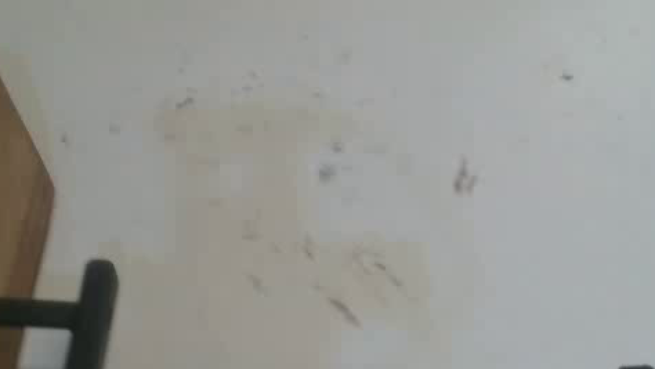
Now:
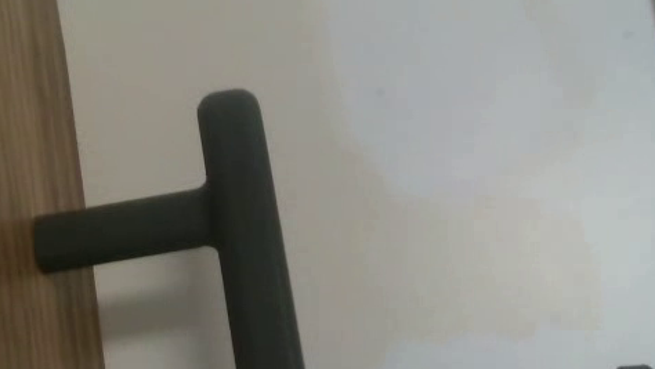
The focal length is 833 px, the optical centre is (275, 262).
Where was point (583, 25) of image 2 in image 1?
out of view
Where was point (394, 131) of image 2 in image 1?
[609, 326]
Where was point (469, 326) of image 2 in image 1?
out of view
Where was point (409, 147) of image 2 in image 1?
[618, 336]
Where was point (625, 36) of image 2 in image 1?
out of view
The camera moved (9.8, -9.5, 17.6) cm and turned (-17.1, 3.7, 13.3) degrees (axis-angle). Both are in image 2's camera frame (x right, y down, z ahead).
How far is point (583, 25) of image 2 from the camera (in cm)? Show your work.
In image 1: out of view, so can't triangulate
Depth ~ 26.4 cm
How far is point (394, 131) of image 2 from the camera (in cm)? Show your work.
In image 1: (609, 326)
Lens distortion: small
Without the rotation = (609, 326) rotated by (17.1, -3.7, -13.3) degrees = (535, 3)
Parallax in x = 535 - 394 = 141 px
Pixels from centre = 535 - 275 = 260 px
Depth = (focal length * move right - pixels from centre * move ahead) / parallax = (833 * 9.8 - 260 * 17.6) / 141 = (8163.4 - 4576) / 141 = 3587.4 / 141 = 25.4 cm
